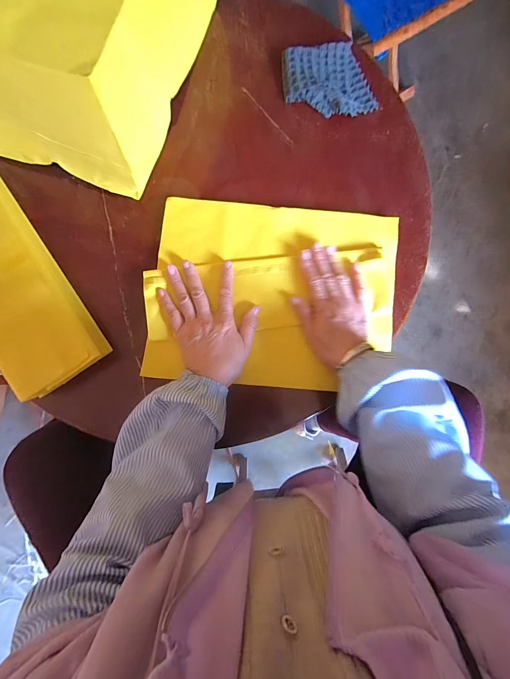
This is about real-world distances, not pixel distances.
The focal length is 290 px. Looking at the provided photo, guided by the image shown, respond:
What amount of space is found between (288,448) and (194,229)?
729 millimetres

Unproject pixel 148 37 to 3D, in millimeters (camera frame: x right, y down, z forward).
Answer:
(-118, -334, 318)

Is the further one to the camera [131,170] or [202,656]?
[131,170]

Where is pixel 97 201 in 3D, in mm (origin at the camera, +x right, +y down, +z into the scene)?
(-243, -213, 443)

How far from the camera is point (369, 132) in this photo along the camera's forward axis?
1.524 ft

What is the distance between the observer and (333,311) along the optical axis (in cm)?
39.9

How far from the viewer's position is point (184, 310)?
0.40 metres

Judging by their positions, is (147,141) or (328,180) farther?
(328,180)

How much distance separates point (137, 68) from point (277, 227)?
0.24 m

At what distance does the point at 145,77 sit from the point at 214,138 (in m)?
0.14

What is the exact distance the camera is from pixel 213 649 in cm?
17.1

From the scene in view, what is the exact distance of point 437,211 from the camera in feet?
3.39

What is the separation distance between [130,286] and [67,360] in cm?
13.2

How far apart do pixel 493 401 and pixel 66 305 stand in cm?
121.0

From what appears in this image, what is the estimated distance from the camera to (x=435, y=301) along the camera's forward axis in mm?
975

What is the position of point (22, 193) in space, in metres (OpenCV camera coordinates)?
(-0.363, -0.228, 0.448)

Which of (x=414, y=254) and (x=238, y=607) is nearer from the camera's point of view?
(x=238, y=607)

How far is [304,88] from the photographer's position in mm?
448

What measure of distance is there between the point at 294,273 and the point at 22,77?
0.35 metres

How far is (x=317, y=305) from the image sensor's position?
406 millimetres

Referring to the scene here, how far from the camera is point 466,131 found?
1.01 metres

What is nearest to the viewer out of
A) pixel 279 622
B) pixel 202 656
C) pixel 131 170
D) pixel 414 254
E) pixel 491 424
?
pixel 202 656

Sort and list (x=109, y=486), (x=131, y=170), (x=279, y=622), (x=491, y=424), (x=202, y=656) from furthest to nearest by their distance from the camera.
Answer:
(x=491, y=424) → (x=131, y=170) → (x=109, y=486) → (x=279, y=622) → (x=202, y=656)
